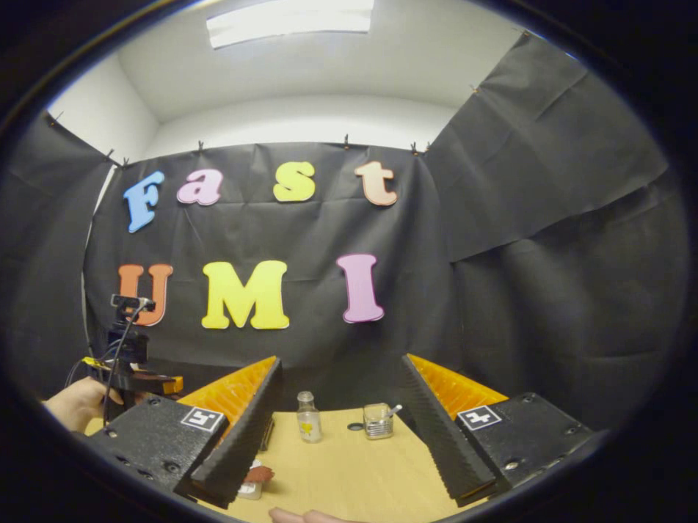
[request] Is there a bottle in this image? Yes or no?
[reply] Yes.
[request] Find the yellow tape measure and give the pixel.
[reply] This image doesn't seem to have a yellow tape measure in it.
